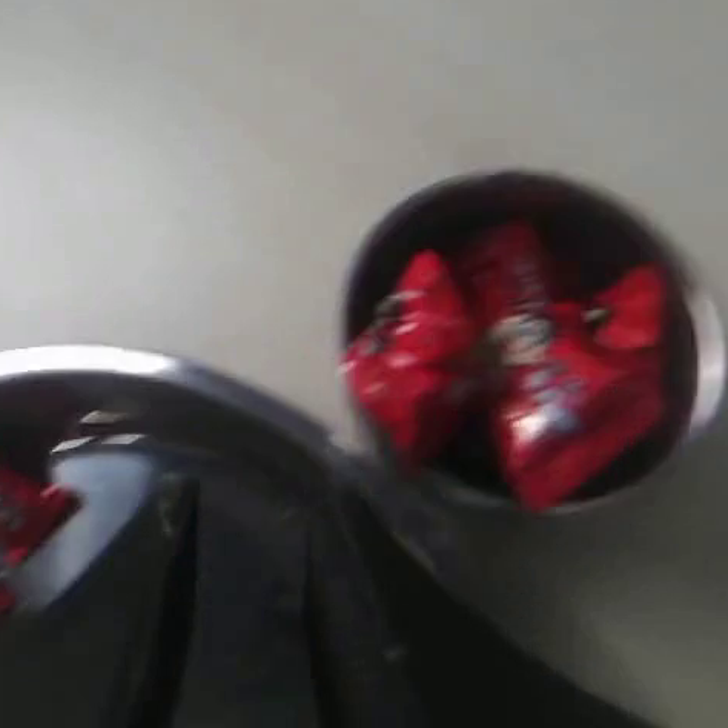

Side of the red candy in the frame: left.
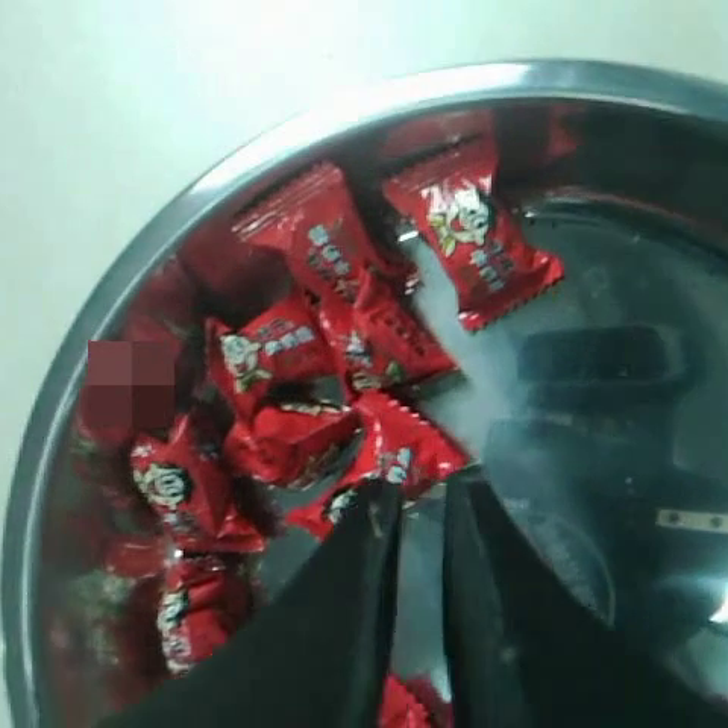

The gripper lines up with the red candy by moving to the right.
